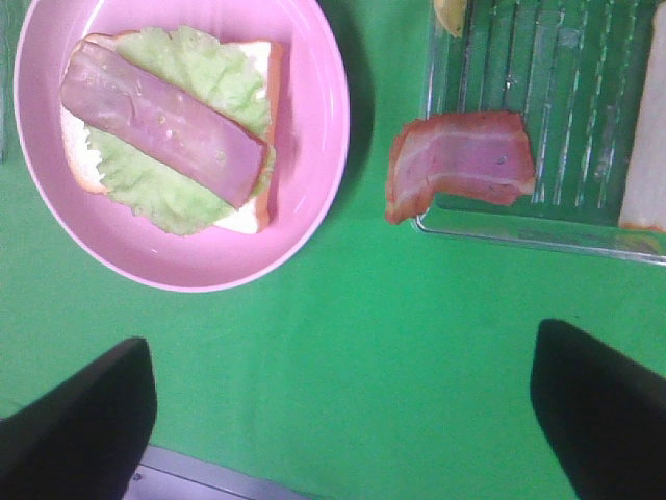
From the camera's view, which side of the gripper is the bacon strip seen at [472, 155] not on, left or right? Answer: left
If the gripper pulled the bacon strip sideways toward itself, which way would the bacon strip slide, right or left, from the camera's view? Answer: left
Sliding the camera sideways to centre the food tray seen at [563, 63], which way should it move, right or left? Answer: right
